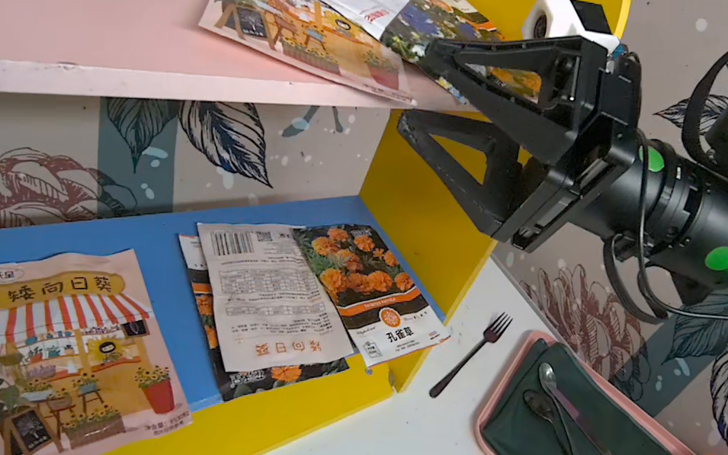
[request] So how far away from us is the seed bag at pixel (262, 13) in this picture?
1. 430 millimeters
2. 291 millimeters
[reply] 2. 291 millimeters
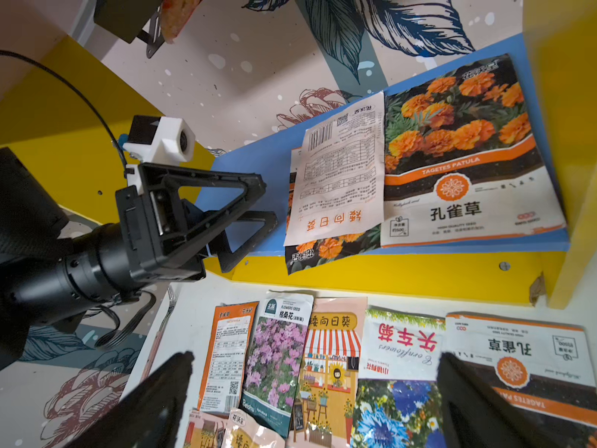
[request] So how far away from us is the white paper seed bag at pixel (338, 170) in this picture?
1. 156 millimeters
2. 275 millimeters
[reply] 2. 275 millimeters
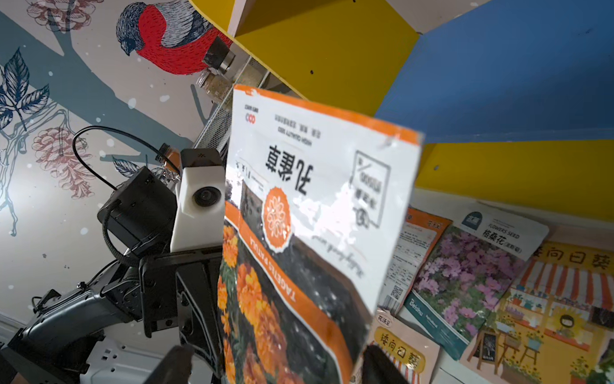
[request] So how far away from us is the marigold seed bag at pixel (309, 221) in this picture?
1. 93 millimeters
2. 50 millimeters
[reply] 1. 93 millimeters
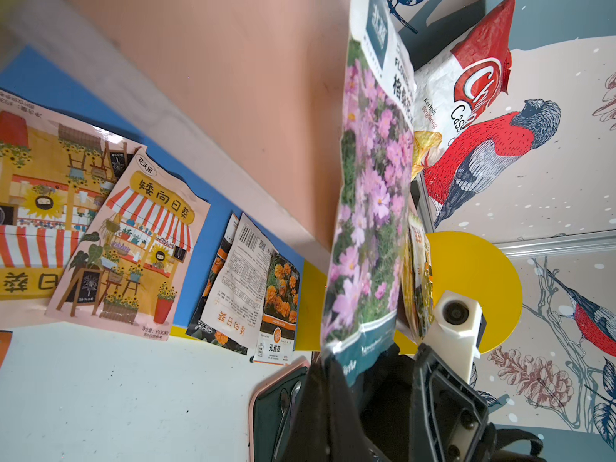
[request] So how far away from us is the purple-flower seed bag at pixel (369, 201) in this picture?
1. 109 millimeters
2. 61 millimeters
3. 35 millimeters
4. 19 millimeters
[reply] 1. 109 millimeters
